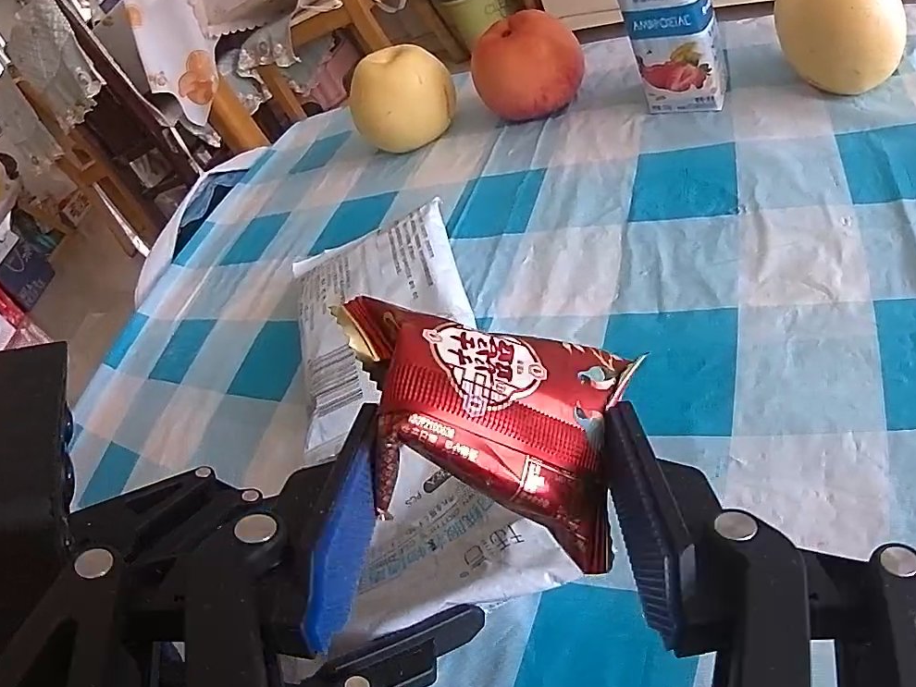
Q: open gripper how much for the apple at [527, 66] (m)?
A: Around 0.076 meters across.
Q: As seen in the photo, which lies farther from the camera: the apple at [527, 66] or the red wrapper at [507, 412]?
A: The apple, it's more distant.
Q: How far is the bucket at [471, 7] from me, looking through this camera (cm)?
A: The bucket at [471, 7] sits about 150.7 centimeters away.
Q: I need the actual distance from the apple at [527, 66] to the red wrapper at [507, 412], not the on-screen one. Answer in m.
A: They're about 0.287 meters apart.
